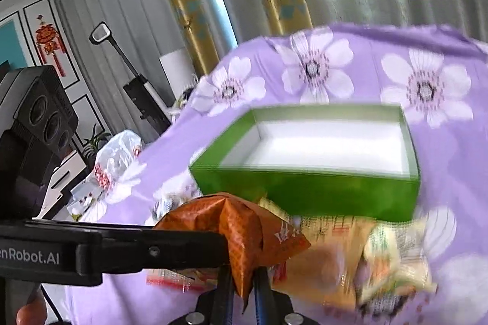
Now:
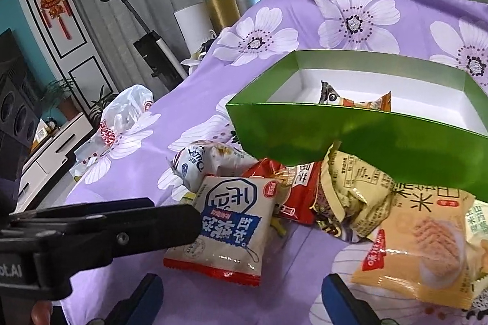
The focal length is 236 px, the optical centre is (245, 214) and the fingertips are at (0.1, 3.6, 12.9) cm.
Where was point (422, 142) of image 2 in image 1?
[336, 185]
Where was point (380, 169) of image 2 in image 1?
[296, 209]
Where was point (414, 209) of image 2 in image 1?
[313, 238]
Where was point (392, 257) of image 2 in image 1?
[290, 273]
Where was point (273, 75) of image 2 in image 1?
[232, 133]
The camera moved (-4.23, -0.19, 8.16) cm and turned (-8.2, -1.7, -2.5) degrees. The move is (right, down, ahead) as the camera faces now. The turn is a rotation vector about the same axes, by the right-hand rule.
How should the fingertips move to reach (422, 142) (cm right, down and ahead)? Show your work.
Same point in image 1: (336, 185)
Lens distortion: too large to triangulate
Depth by eye ≈ 12.9 cm
Right of the camera ≈ 12.8 cm
Down from the camera ≈ -5.2 cm
From the fingertips = (right, down, depth) − fingertips = (12.8, -5.2, 12.9) − (0.1, 3.6, 12.9) = (12.7, -8.8, 0.0) cm
Between the fingers? no
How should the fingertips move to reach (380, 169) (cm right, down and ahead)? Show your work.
Same point in image 1: (296, 209)
Lens distortion: too large to triangulate
Depth by eye ≈ 17.0 cm
Right of the camera ≈ 11.3 cm
Down from the camera ≈ -3.8 cm
From the fingertips = (right, down, depth) − fingertips = (11.3, -3.8, 17.0) − (0.1, 3.6, 12.9) = (11.2, -7.4, 4.1) cm
Between the fingers? no
